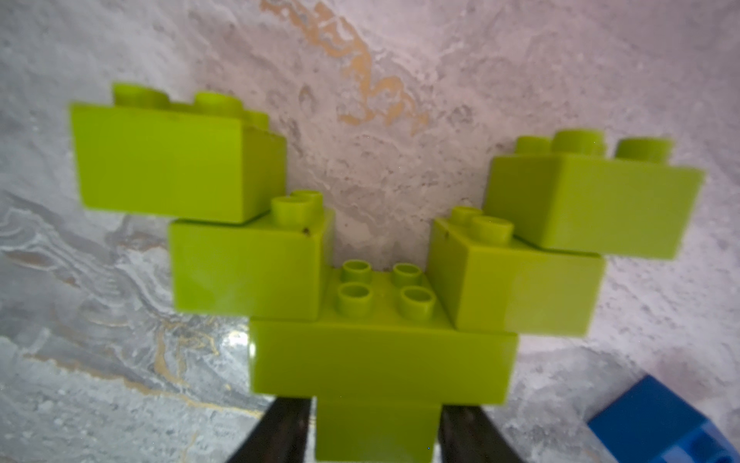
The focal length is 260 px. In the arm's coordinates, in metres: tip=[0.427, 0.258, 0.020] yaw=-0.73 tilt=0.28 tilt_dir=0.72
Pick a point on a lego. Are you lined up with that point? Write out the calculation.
Lego: at (380, 353)
Going straight down, the gripper lands at: (372, 374)
Offset right in the picture ≈ 0.001 m
Offset up in the picture ≈ 0.029 m
Picture right, in the arm's axes = (cos(yaw), sin(yaw)) = (cos(-0.73), sin(-0.73)) = (0.745, -0.667)
Picture up, in the arm's axes = (-sin(yaw), cos(yaw)) = (0.667, 0.745)
Move = offset right × picture right + offset up × picture up = 0.001 × (0.745, -0.667) + 0.029 × (0.667, 0.745) = (0.020, 0.021) m
Goal = tip + move = (0.427, 0.258) + (0.020, 0.021) = (0.447, 0.279) m
Length of the move = √(0.020² + 0.021²) = 0.029 m
Lined up (within 0.02 m)? 0.029 ≥ 0.02, so no
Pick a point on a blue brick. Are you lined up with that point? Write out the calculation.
Blue brick: at (672, 425)
Going straight down, the gripper lands at: (372, 374)
Offset right in the picture ≈ 0.106 m
Offset up in the picture ≈ -0.013 m
Picture right, in the arm's axes = (cos(yaw), sin(yaw)) = (cos(-0.73), sin(-0.73)) = (0.745, -0.667)
Picture up, in the arm's axes = (-sin(yaw), cos(yaw)) = (0.667, 0.745)
Move = offset right × picture right + offset up × picture up = 0.106 × (0.745, -0.667) + (-0.013) × (0.667, 0.745) = (0.070, -0.080) m
Goal = tip + move = (0.427, 0.258) + (0.070, -0.080) = (0.497, 0.178) m
Length of the move = √(0.070² + (-0.080)²) = 0.106 m
Lined up (within 0.02 m)? 0.106 ≥ 0.02, so no
